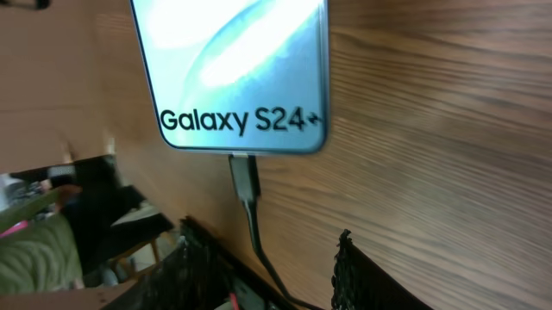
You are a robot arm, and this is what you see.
**Question:** how far is the phone at (236, 59) away from the gripper tips
(in m)
**Answer:** 0.068 m

